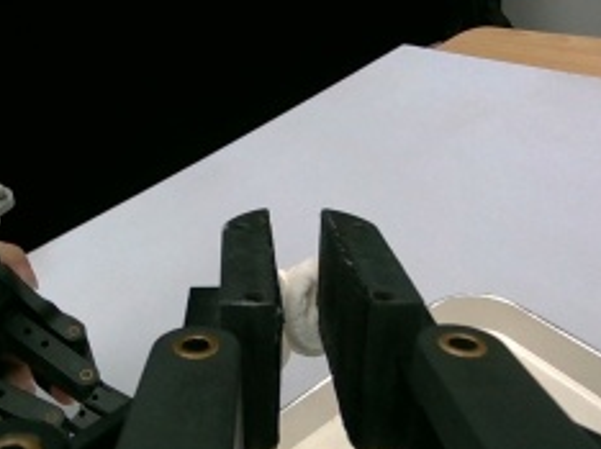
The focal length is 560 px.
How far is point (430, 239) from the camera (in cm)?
34.5
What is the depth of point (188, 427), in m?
0.06
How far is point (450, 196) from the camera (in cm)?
37.3
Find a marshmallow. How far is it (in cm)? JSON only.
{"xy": [296, 304], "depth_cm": 10.0}
